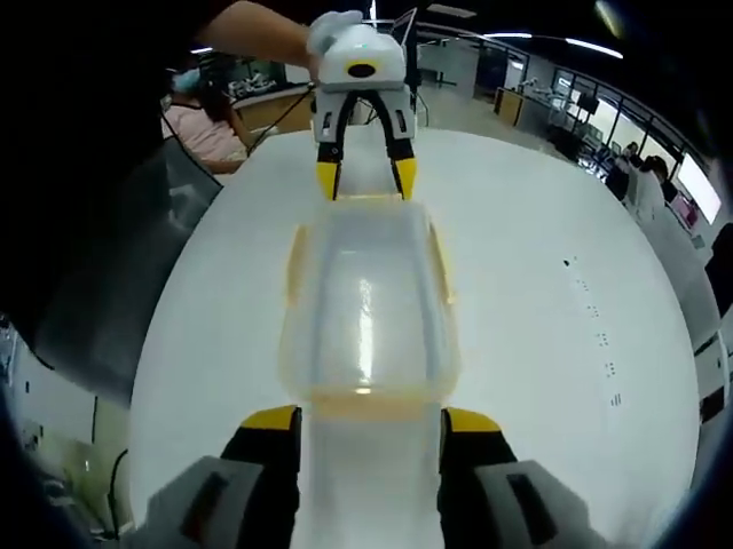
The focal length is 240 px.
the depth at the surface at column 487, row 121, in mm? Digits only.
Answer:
3060
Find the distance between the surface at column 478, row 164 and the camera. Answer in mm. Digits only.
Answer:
414
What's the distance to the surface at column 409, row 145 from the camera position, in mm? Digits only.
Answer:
197
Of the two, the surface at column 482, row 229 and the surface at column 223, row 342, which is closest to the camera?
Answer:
surface at column 223, row 342
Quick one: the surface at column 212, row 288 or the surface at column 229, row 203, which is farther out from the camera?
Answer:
surface at column 229, row 203
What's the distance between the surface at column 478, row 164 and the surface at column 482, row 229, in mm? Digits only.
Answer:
230
